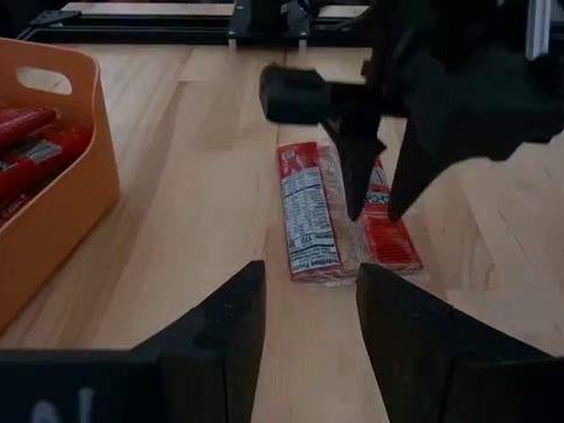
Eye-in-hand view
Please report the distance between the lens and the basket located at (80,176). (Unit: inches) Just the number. 11.1
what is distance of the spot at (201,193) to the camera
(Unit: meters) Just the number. 0.359
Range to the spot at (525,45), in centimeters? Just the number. 53.5
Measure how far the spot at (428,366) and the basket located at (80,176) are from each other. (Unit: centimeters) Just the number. 28.2
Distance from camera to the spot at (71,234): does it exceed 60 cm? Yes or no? No.
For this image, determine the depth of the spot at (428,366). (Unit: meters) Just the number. 0.066
